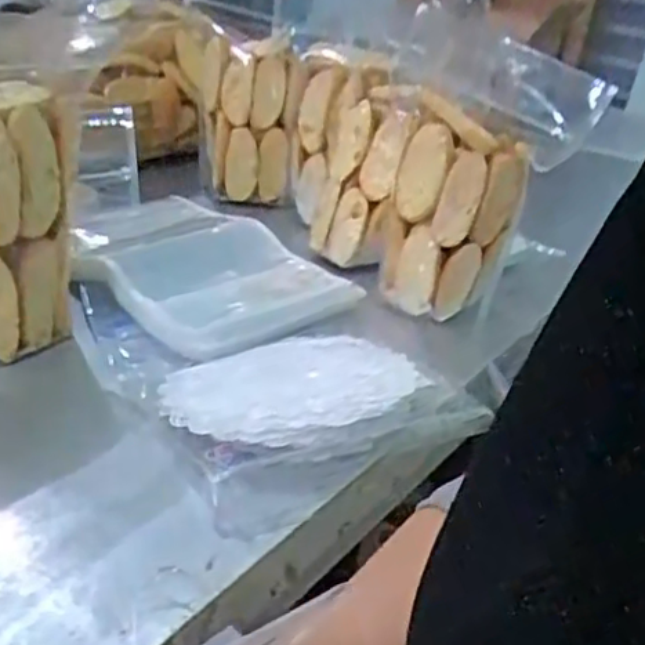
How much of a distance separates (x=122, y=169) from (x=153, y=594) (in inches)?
22.12

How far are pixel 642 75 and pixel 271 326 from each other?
1.292m

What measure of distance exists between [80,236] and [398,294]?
32.5cm

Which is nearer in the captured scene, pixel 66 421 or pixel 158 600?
pixel 158 600

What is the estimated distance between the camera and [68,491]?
52.8 centimetres

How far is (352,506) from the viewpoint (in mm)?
589

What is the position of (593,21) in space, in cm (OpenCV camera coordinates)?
(49.2, -54.9, 158.9)

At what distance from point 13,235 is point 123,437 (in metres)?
0.173

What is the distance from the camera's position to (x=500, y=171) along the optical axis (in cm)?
75.6

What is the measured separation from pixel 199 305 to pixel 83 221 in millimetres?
208

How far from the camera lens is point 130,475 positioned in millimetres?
550

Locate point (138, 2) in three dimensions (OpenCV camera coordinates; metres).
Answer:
(-0.260, -0.450, 1.173)

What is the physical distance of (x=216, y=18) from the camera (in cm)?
98.9

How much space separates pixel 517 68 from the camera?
767mm

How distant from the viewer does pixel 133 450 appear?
57.1cm

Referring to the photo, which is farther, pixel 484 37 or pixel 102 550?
pixel 484 37

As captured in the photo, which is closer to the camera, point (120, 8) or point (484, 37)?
point (120, 8)

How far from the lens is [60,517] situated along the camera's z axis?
0.505 metres

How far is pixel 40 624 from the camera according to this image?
1.396 ft

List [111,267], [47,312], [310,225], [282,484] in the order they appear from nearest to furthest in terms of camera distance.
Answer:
[282,484], [47,312], [111,267], [310,225]

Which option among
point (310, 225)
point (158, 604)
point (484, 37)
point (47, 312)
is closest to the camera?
point (158, 604)

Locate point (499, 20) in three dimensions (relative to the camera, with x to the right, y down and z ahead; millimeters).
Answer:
(295, -508, 1451)

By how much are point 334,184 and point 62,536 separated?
520mm
